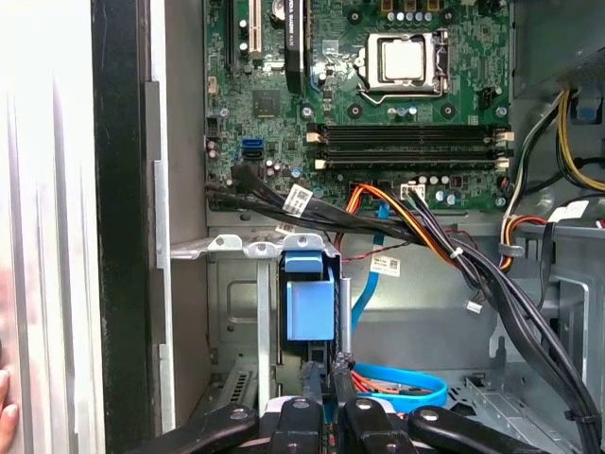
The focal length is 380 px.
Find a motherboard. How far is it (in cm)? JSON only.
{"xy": [333, 95], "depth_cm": 29.9}
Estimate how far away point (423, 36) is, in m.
0.29
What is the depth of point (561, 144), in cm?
27.9
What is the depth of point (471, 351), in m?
0.33
